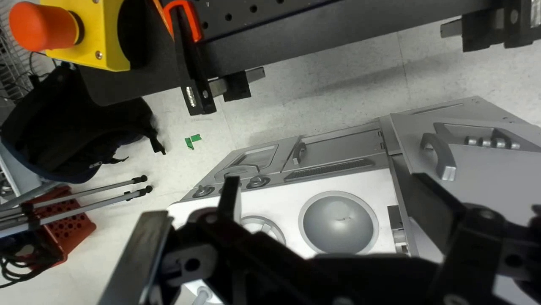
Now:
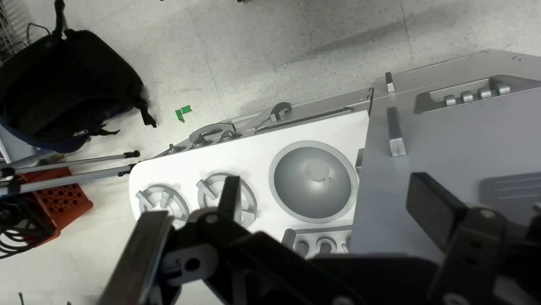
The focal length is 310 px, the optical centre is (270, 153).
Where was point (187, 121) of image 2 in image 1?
[196, 149]
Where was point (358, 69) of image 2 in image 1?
[361, 106]
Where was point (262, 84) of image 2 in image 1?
[271, 117]
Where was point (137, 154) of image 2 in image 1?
[145, 178]
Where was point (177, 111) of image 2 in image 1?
[187, 139]
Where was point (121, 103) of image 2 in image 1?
[131, 134]
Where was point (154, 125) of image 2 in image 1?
[164, 152]
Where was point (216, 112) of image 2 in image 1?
[225, 141]
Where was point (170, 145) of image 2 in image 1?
[199, 185]
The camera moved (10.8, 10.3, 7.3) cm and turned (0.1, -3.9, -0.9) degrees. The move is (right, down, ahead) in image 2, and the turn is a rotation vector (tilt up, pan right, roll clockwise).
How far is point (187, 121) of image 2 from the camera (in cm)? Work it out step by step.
Same point in image 1: (196, 149)
Lens distortion: small
With the camera's turn undone = (196, 149) rotated by (-0.1, 3.9, 0.9) degrees = (218, 149)
Parallax in x = 218 - 187 = 31 px
Pixels from centre = 218 - 270 = -52 px
Depth = (focal length * move right - pixels from centre * move ahead) / parallax = (310 * 10.8 - (-52) * 7.3) / 31 = (3348 - (-379.6)) / 31 = 3727.6 / 31 = 120.2 cm
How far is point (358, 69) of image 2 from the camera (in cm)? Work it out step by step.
Same point in image 1: (361, 106)
Lens distortion: small
With the camera's turn undone = (361, 106) rotated by (-0.1, 3.9, 0.9) degrees = (385, 107)
Parallax in y = 107 - 69 = 38 px
Pixels from centre = 107 - 153 = -46 px
Depth = (focal length * move down - pixels from centre * move ahead) / parallax = (310 * 10.3 - (-46) * 7.3) / 38 = (3193 - (-335.8)) / 38 = 3528.8 / 38 = 92.9 cm
